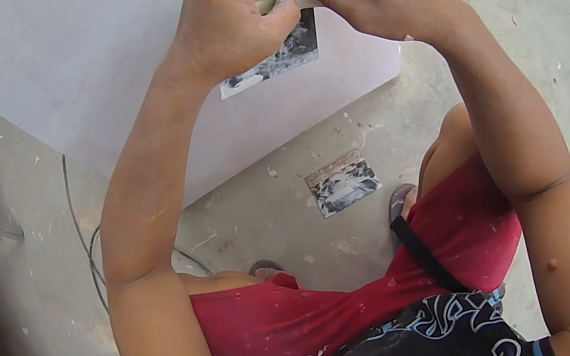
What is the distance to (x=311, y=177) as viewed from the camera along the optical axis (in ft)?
2.084

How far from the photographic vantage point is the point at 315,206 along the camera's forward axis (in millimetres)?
634

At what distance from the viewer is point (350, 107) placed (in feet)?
2.039

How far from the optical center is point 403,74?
0.610 metres

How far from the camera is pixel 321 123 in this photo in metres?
0.630

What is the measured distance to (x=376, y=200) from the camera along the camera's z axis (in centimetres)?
61.9

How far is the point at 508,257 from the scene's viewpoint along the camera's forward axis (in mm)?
323

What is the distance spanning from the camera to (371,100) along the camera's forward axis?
616 mm
